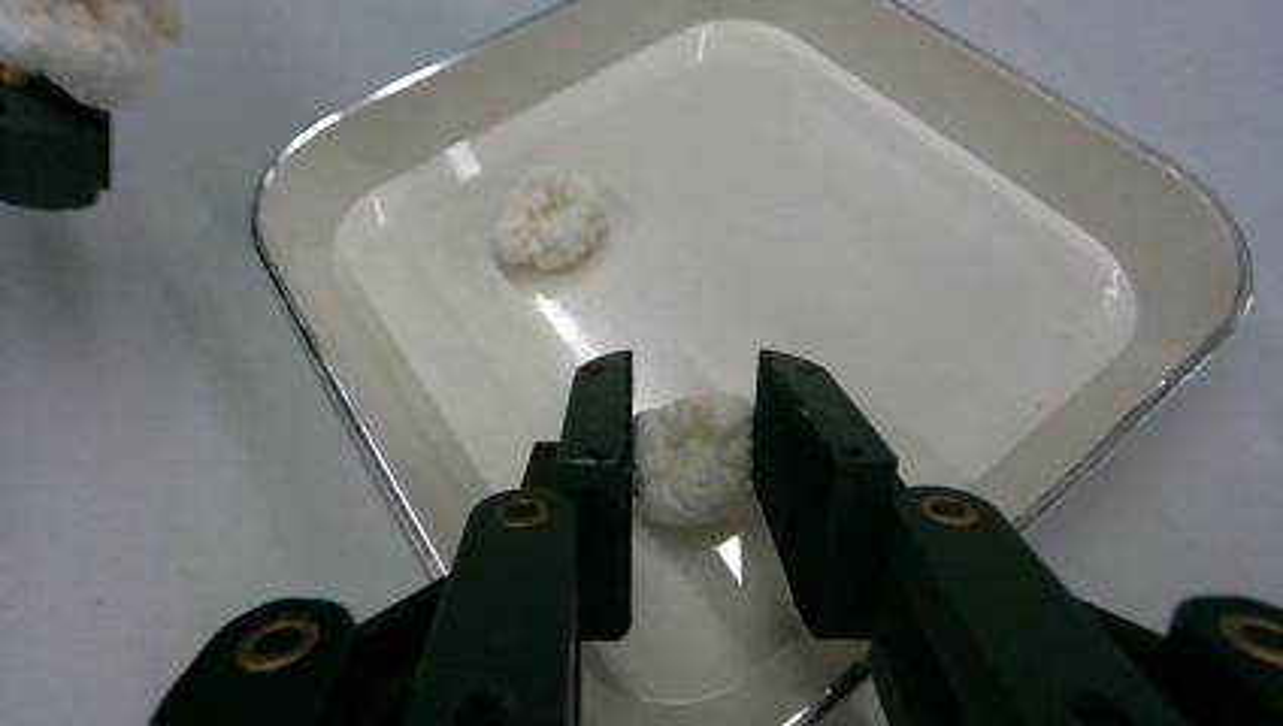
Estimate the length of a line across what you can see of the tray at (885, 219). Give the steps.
Actual size ~ 17.1 cm
Edges: (289, 306), (1230, 224)
Size in pixels = sqrt((1230 - 289)**2 + (306 - 224)**2) = 945 px
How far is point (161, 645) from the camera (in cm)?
10.8
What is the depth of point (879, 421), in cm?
11.8
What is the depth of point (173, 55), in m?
0.20
